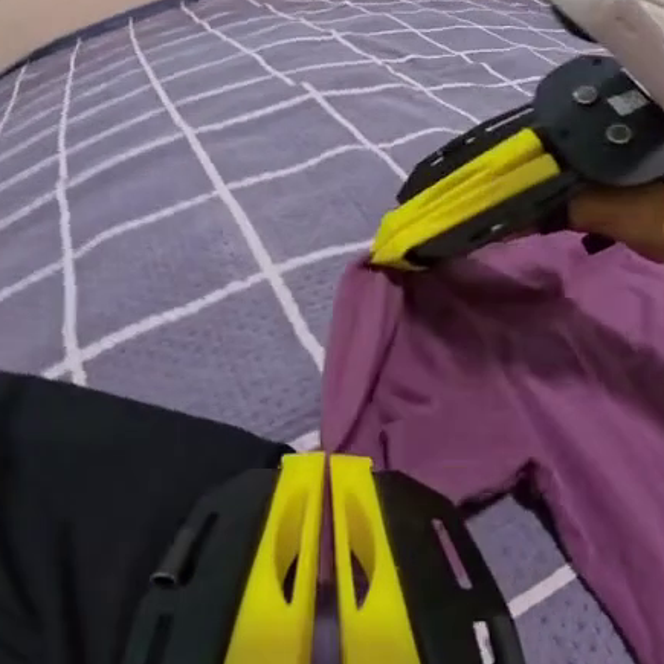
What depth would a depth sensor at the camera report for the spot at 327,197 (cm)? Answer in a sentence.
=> I'd estimate 46.0 cm.
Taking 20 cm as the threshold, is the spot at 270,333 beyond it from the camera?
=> Yes
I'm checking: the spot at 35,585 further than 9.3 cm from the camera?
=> Yes
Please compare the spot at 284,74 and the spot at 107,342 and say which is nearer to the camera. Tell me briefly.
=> Should be the spot at 107,342.
